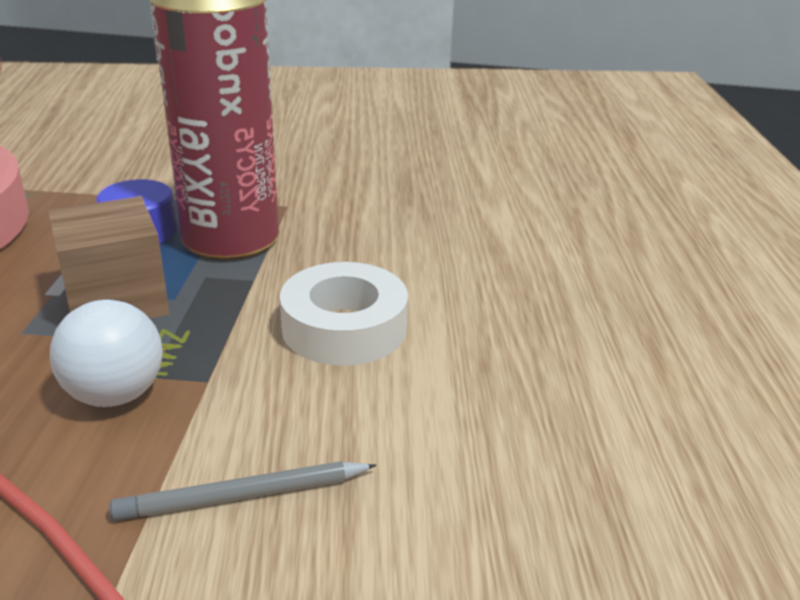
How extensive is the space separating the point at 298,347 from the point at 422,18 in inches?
55.77

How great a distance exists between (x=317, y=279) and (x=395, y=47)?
1391mm

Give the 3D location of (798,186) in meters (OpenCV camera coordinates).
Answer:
(0.258, -0.074, 0.549)

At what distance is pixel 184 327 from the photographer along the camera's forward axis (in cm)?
39.6

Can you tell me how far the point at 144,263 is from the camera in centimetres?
38.6

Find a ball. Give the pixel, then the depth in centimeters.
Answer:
(106, 353), 32.2 centimeters

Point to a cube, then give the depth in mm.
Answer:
(110,255), 377 mm

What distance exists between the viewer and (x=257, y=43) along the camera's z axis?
398mm

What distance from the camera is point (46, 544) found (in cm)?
28.6

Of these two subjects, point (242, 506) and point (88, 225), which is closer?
point (242, 506)

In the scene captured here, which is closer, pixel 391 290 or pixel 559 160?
pixel 391 290

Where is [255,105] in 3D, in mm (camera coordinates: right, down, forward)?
(-70, -94, 411)

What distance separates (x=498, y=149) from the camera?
58.9 centimetres

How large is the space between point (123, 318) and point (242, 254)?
0.122 metres

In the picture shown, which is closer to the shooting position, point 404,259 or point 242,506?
point 242,506

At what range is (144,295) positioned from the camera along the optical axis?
1.294 ft

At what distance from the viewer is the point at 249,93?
1.328 ft

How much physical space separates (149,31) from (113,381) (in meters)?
3.548

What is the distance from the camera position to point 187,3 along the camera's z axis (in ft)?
1.238
